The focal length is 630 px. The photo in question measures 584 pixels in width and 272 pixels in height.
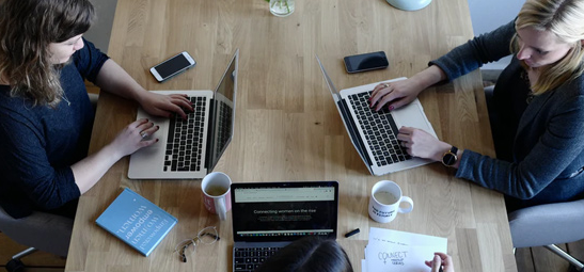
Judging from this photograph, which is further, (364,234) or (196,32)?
(196,32)

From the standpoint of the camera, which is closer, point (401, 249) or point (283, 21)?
point (401, 249)

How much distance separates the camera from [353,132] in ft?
5.83

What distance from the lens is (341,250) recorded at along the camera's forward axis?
1.18 m

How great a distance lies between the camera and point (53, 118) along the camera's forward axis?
1.67m

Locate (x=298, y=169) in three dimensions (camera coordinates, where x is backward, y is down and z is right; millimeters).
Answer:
(-1719, 90, 17)

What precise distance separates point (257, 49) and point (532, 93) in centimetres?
82

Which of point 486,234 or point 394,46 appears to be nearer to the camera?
point 486,234

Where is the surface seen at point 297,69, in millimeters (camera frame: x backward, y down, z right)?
(-1946, -204, 16)

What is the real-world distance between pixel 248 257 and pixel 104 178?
46cm

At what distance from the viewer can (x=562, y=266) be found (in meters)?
2.43

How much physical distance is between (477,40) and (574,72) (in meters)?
0.36

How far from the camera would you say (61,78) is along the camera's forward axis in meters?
1.74

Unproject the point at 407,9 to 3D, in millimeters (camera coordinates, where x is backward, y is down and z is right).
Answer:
(-2096, -419, 380)

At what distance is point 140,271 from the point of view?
1.54m

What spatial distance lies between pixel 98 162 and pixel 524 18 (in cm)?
115

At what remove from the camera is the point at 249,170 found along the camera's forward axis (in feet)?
5.62

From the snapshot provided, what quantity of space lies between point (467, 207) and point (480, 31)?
4.42 ft

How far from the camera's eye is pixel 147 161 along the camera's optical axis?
173cm

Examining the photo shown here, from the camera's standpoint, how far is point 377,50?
199 centimetres

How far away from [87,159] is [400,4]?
111 cm
